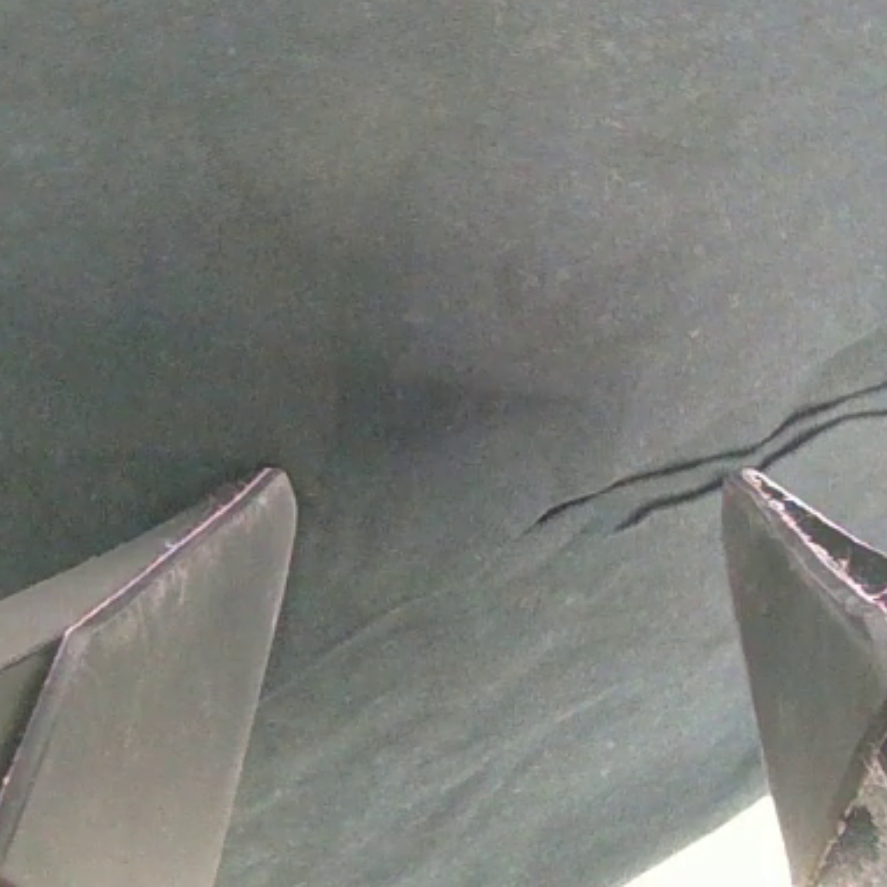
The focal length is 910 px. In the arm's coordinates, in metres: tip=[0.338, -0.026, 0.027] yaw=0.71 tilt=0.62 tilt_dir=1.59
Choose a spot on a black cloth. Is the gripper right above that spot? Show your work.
Black cloth: pixel (508, 154)
Spot straight below the gripper: (430, 395)
Offset right in the picture ~ 0.019 m
Offset up in the picture ~ 0.046 m
Picture right, in the arm's axes = (cos(yaw), sin(yaw)) = (cos(0.71), sin(0.71)) = (0.758, 0.652)
Picture up, in the arm's axes = (-sin(yaw), cos(yaw)) = (-0.652, 0.758)
Move = offset right * picture right + offset up * picture up = 0.019 * (0.758, 0.652) + 0.046 * (-0.652, 0.758) = (-0.016, 0.047) m
New position = tip + move = (0.338, -0.026) + (-0.016, 0.047) = (0.322, 0.021) m
Distance to move = sqrt((-0.016)**2 + 0.047**2) = 0.050 m
Lined up (within 0.02 m)? 0.050 >= 0.02, so no
